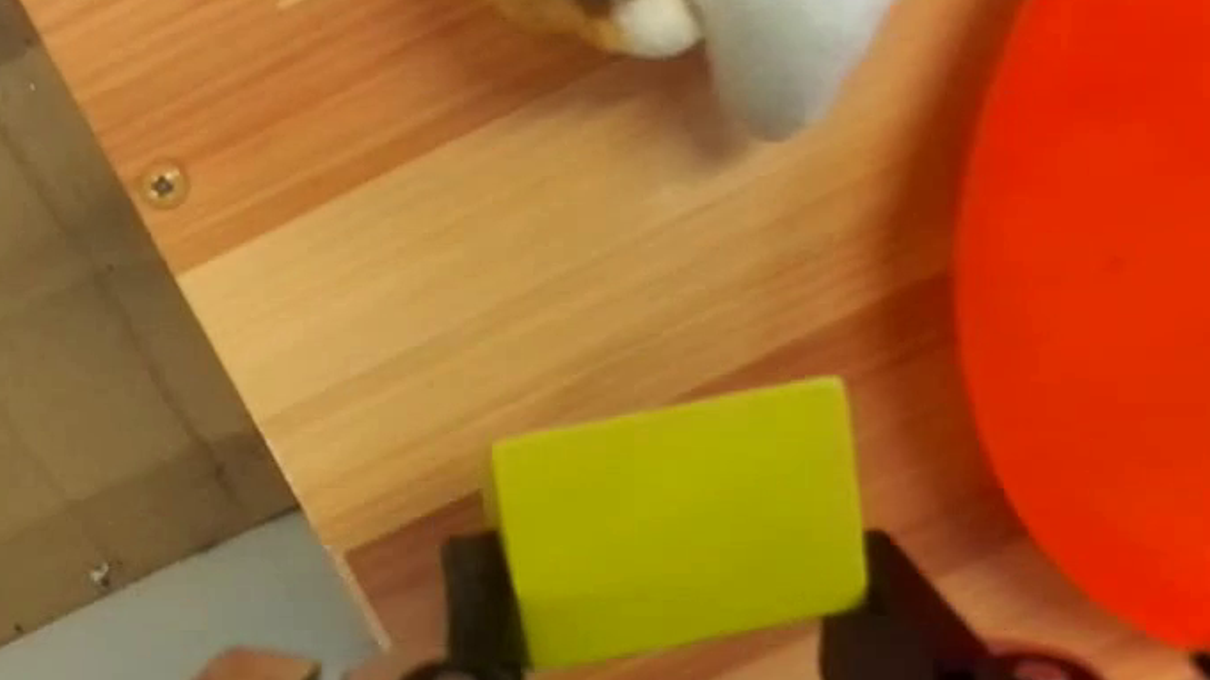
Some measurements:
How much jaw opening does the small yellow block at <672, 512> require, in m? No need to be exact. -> 0.03 m
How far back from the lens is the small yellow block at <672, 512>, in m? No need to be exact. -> 0.15 m
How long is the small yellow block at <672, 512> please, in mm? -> 43 mm
